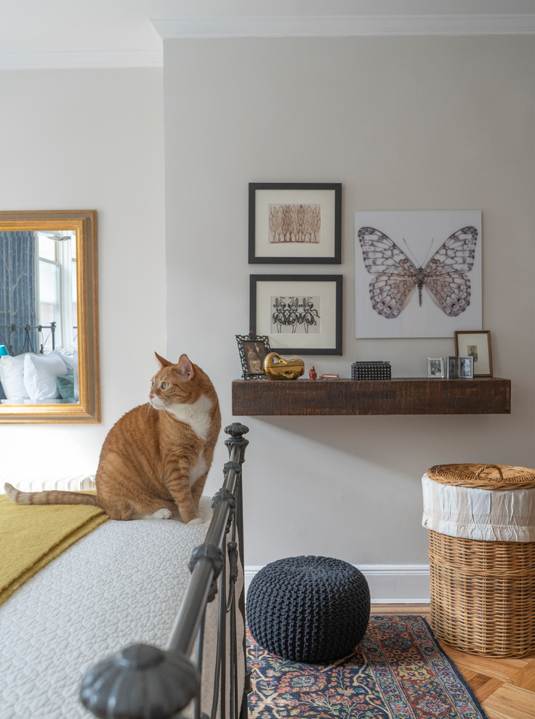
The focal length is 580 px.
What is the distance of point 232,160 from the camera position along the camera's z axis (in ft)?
8.92

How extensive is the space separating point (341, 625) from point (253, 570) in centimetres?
73

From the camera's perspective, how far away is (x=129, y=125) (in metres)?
2.96

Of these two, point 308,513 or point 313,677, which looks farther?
point 308,513

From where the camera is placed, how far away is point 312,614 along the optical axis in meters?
2.07

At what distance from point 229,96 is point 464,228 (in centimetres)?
126

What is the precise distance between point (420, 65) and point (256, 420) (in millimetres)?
1827

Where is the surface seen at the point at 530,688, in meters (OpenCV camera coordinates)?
(0.91, 1.14, 2.01)

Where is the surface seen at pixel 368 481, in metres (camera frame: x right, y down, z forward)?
(0.48, 0.58, 2.76)

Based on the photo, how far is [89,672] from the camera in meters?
0.41

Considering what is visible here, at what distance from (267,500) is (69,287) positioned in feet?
4.88

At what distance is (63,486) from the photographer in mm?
2803

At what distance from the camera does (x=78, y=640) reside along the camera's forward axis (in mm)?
838

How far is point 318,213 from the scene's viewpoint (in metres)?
2.72

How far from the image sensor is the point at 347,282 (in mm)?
2725

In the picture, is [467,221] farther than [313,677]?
Yes

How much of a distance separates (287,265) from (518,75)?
139 centimetres

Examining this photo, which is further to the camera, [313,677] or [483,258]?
[483,258]

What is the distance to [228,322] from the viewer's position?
2.73 metres

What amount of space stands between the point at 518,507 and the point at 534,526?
0.33ft

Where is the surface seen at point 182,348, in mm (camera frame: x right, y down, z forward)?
(-403, -53, 2729)
